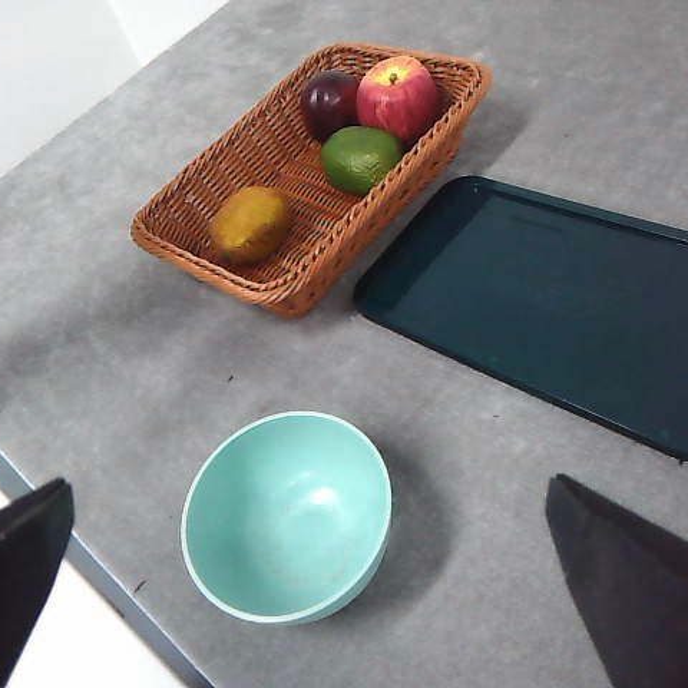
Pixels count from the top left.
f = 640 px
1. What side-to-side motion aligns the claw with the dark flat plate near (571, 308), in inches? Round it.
Right by 7 in.
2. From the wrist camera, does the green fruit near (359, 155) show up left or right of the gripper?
Right.
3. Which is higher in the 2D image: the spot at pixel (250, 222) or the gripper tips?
The spot at pixel (250, 222).
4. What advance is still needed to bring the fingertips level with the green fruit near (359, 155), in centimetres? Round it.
Around 44 cm.
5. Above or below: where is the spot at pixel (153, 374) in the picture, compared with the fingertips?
Above.
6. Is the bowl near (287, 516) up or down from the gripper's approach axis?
Down.
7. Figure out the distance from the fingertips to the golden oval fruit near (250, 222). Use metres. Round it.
Around 0.41 m.
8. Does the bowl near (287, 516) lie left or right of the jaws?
Left.
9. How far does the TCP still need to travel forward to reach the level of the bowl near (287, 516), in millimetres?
Around 229 mm.
